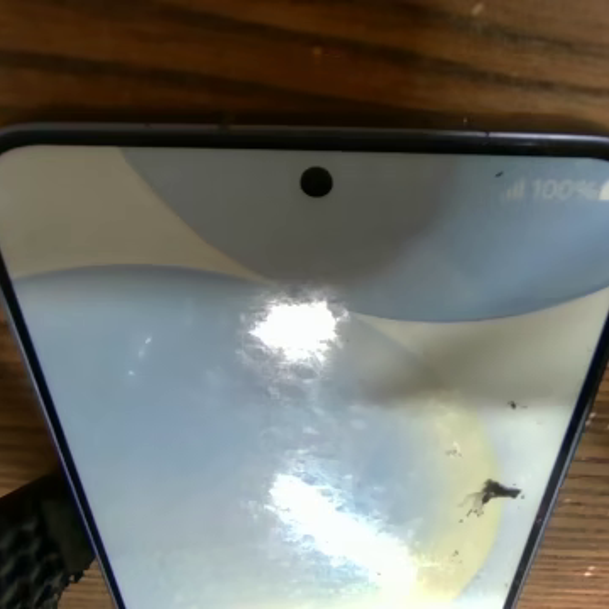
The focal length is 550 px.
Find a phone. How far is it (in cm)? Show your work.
Pixel: (317, 303)
Opposite edges: (29, 367), (603, 367)
Size in the image = 603 − 29 = 574 px
True size ≈ 7.9 cm
Distance from the camera = focal length × true size ÷ size in the image = 550 × 7.9 ÷ 574 = 7.6 cm
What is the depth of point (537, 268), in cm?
6.8
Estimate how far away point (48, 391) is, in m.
0.077
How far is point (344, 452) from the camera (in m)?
0.082
